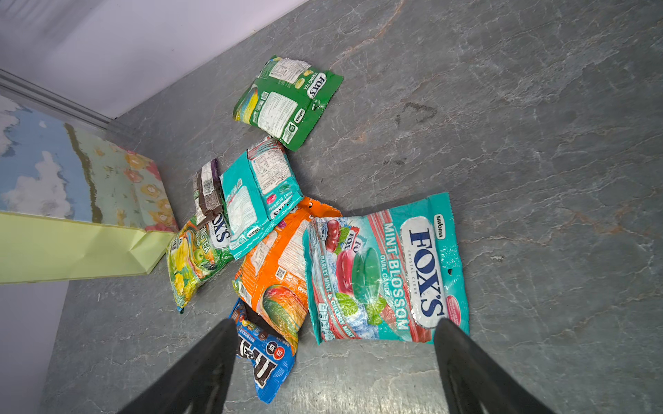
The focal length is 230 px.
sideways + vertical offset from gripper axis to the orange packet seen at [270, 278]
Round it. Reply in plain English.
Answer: In the gripper's own frame, pointing the fingers straight at the orange packet seen at [270, 278] calls for a shift of 8 centimeters to the left and 12 centimeters down.
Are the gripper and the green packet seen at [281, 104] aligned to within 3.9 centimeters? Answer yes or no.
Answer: no
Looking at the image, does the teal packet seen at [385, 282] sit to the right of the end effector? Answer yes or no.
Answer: yes
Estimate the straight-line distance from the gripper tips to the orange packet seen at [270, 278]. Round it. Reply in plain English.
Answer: The distance separating the orange packet seen at [270, 278] from the fingertips is 21 centimeters.
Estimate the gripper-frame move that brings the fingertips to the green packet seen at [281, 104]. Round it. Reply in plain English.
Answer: The TCP reaches the green packet seen at [281, 104] after a tool-frame translation of 8 centimeters to the left, 5 centimeters up and 32 centimeters forward.
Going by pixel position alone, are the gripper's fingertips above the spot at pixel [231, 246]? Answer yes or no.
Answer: No.
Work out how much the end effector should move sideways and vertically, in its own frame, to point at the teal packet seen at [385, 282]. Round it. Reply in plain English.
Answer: To line the gripper up with the teal packet seen at [385, 282] in its own frame, it should move 5 centimeters to the right and 8 centimeters down.
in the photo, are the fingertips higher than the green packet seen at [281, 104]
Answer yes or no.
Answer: No.
